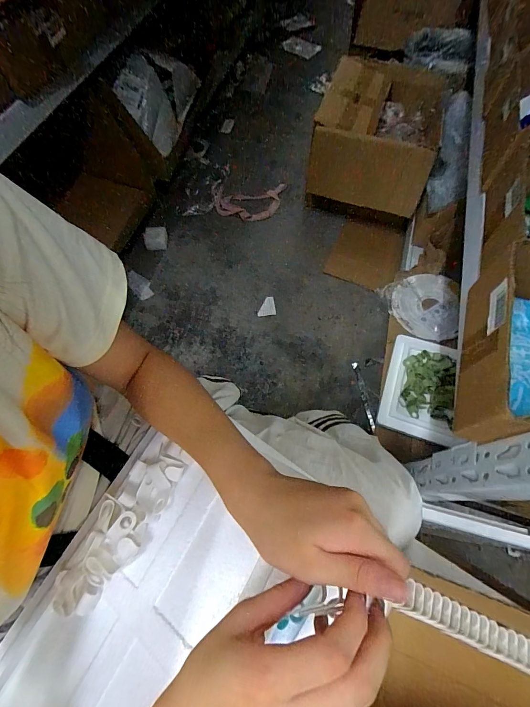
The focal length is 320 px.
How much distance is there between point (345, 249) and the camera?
106.6 centimetres

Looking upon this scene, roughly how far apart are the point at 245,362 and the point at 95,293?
0.625m

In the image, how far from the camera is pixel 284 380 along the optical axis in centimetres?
86.1

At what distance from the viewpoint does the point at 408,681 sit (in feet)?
1.146

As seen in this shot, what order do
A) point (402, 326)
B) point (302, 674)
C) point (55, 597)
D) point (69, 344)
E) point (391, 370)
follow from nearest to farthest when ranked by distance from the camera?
point (302, 674), point (69, 344), point (55, 597), point (391, 370), point (402, 326)

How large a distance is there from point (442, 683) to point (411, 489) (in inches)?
8.53

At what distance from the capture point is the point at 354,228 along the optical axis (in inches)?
39.88

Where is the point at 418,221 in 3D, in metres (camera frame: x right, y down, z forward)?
(0.421, -0.360, 0.885)

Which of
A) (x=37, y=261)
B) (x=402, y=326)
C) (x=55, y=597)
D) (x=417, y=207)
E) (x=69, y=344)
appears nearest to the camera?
(x=37, y=261)

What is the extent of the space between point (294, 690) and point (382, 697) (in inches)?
11.66

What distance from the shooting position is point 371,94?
0.870m

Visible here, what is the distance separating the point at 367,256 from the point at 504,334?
2.628 ft

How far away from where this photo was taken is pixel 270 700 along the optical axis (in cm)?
15.0

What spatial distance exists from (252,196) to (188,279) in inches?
14.38

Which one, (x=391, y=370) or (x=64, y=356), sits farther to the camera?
(x=391, y=370)

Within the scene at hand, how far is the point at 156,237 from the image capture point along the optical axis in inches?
40.24

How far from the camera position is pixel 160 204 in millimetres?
1078

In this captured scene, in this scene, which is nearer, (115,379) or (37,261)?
(37,261)

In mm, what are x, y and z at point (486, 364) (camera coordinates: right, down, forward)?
(220, 11, 321)

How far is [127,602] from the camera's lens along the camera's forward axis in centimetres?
28.6

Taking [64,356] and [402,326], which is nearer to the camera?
[64,356]

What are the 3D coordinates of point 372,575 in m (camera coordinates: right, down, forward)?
(0.059, 0.121, 0.177)

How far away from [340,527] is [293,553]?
0.032 metres
